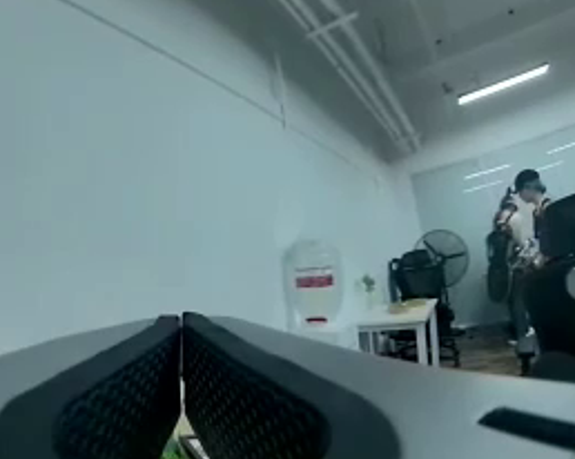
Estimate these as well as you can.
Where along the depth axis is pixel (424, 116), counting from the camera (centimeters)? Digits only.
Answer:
516.3
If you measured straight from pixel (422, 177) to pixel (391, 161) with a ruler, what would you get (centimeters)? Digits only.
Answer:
53.5
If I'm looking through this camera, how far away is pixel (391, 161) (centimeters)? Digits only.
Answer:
551.9
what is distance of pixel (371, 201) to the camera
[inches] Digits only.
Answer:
153.6
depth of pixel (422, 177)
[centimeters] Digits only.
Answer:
534.1
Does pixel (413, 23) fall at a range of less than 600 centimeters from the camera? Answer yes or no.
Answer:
Yes
